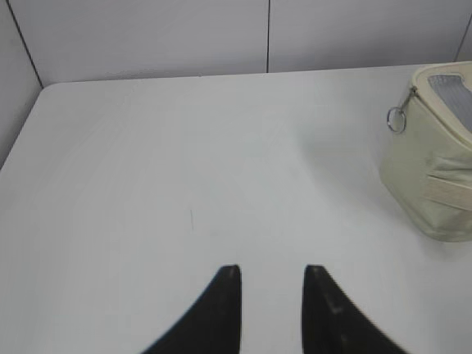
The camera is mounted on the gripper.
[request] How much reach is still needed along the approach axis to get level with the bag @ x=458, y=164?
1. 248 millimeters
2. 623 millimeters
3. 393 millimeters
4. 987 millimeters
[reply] 1. 248 millimeters
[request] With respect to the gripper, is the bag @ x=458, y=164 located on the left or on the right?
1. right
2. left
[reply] 1. right
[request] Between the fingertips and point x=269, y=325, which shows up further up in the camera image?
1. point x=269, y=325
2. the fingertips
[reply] 2. the fingertips
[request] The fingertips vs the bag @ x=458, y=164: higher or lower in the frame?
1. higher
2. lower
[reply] 2. lower
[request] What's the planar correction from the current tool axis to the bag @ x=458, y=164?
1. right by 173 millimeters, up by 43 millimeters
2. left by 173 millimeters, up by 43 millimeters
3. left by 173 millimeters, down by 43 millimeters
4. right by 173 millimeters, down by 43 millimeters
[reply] 4. right by 173 millimeters, down by 43 millimeters
